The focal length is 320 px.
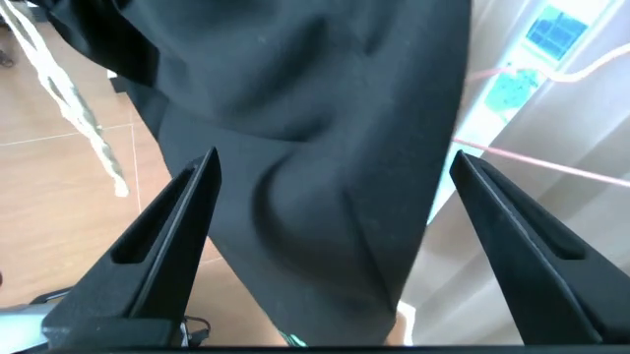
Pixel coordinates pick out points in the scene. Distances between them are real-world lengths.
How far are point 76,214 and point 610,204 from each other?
1581 millimetres

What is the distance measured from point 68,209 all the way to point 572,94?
159.6 centimetres

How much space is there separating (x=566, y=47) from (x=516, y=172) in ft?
0.740

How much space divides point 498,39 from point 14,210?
1.649m

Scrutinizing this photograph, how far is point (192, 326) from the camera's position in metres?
0.853

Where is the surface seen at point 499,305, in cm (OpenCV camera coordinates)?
(43.0, 29.0, 71.6)

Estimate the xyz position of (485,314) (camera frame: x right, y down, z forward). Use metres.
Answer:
(0.425, 0.331, 0.764)

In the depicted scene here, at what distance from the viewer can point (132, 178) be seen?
1.355 meters

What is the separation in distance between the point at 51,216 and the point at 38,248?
135 mm

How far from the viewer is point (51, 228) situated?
118.9 centimetres

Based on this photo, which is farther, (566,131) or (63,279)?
(63,279)

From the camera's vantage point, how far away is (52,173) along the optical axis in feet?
4.331

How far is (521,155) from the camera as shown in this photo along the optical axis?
0.559 meters

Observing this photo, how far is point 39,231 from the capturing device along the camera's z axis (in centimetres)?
117.5

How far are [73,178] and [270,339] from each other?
3.543 ft

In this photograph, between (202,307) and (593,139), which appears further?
(202,307)

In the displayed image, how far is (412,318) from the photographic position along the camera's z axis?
3.674 feet

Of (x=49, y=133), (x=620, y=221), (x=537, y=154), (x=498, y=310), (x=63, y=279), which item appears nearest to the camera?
(x=620, y=221)

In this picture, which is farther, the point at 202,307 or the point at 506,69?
the point at 202,307

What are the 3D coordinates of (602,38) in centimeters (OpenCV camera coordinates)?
(38.7, -18.9, 41.1)

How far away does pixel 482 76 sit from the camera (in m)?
0.589

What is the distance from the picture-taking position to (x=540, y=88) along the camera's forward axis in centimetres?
49.5

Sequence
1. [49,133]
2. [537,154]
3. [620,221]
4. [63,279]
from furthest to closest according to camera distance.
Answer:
1. [49,133]
2. [63,279]
3. [537,154]
4. [620,221]
